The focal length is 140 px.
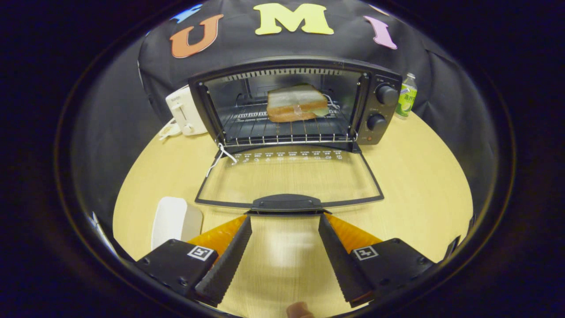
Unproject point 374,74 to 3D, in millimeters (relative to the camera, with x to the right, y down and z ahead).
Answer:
(127, -144, 135)

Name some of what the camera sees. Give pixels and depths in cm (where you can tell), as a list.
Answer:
- handle [287, 204]
- white plate [174, 221]: 13.1 cm
- white toaster [185, 110]: 26.3 cm
- black toaster oven [380, 110]: 18.2 cm
- wire rack [282, 130]
- small green-labelled bottle [406, 100]

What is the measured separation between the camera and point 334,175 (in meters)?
0.229

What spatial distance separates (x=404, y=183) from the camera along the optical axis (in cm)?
19.7

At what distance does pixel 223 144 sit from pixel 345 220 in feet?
0.838

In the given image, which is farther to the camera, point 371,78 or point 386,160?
point 386,160

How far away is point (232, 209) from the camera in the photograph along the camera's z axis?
198 millimetres

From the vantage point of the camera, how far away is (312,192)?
0.693ft

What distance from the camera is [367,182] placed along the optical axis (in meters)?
0.212

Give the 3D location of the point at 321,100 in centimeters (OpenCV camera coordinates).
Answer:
(6.0, -12.1, 22.0)

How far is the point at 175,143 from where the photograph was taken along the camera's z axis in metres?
0.334

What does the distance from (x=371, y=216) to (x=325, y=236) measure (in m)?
0.105

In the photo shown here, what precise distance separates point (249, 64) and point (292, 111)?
0.116m

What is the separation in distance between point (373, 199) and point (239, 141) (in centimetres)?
24.6

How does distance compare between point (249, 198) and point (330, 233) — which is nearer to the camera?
point (330, 233)

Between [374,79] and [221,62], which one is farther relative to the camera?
[221,62]

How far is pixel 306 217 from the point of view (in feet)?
0.614

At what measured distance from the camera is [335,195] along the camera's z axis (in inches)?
7.97
